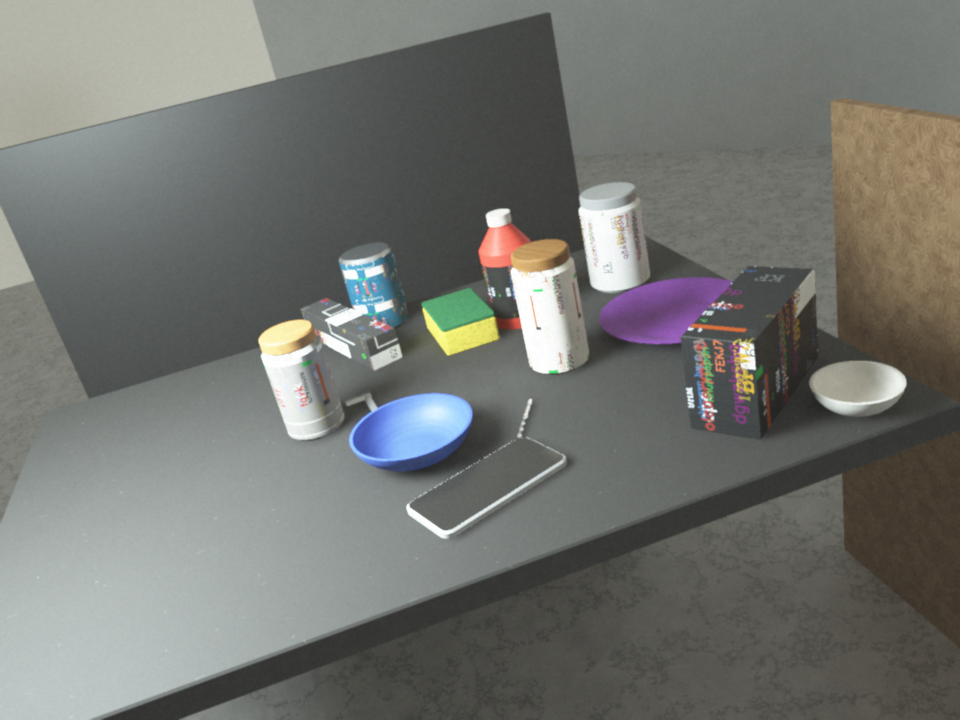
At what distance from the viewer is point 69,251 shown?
139.3 centimetres

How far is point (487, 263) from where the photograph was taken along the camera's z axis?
109.9cm

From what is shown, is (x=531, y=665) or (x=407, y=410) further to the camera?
(x=531, y=665)

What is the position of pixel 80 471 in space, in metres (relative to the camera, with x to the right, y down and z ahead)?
(-0.469, 0.131, 1.020)

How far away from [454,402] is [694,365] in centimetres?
25.8

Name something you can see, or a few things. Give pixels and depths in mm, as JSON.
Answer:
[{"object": "can", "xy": [374, 283], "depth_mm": 1174}, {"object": "jar", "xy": [614, 237], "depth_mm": 1125}]

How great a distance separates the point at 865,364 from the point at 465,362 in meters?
0.45

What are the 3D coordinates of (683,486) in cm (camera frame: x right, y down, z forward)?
(17.7, 11.0, 75.6)

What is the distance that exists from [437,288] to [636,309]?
0.58m

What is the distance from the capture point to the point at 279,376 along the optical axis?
0.93 meters

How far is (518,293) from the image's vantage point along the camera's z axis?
3.151ft

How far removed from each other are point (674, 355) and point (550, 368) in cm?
13.9

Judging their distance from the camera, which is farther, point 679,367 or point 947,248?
point 947,248

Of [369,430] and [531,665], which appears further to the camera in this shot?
[531,665]

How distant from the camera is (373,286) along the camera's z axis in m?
1.18

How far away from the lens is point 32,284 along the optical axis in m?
5.06

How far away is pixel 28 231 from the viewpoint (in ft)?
4.48

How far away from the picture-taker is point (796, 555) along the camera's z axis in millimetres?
1781
